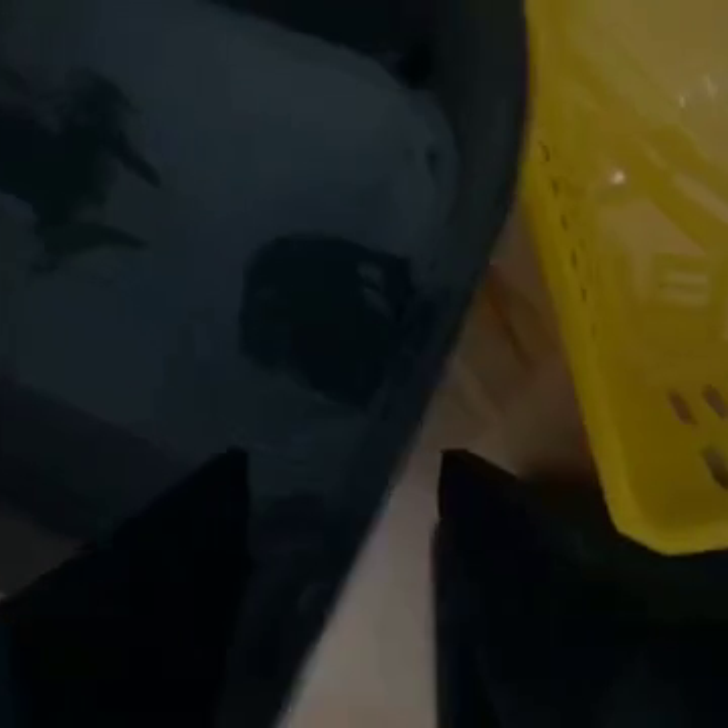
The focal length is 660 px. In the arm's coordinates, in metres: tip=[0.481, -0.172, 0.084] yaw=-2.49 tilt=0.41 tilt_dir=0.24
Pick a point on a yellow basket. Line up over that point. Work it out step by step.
Yellow basket: pixel (716, 304)
Where the gripper would land: (453, 372)
Offset right in the image ≈ 0.069 m
Offset up in the image ≈ 0.023 m
Image right, in the arm's axes = (cos(yaw), sin(yaw)) = (cos(-2.49), sin(-2.49)) = (-0.795, -0.606)
Image up, in the arm's axes = (-sin(yaw), cos(yaw)) = (0.606, -0.795)
Move = offset right × image right + offset up × image up = 0.069 × (-0.795, -0.606) + 0.023 × (0.606, -0.795) = (-0.041, -0.060) m
New position = tip + move = (0.481, -0.172) + (-0.041, -0.060) = (0.440, -0.232) m
Distance to move = √((-0.041)² + (-0.060)²) = 0.073 m
Lined up before moving (within 0.02 m)? 0.073 ≥ 0.02, so no
